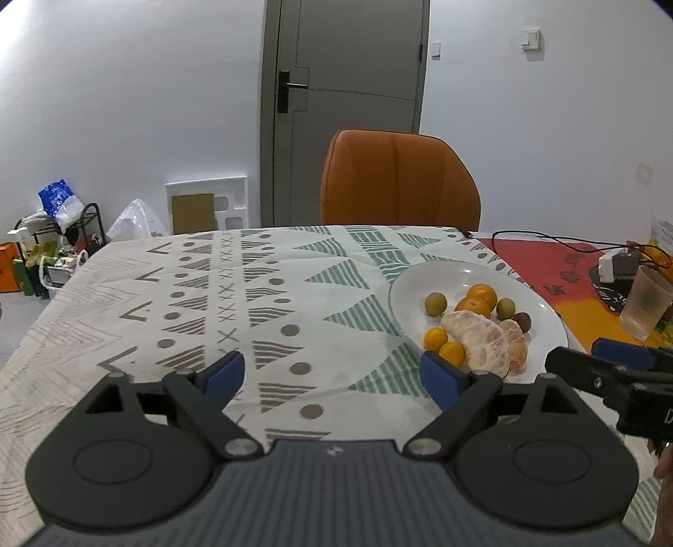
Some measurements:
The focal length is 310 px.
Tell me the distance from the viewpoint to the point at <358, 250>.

Around 46.1 centimetres.

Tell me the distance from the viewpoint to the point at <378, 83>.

Around 145.5 centimetres.

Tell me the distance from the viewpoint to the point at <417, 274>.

Around 35.9 centimetres.

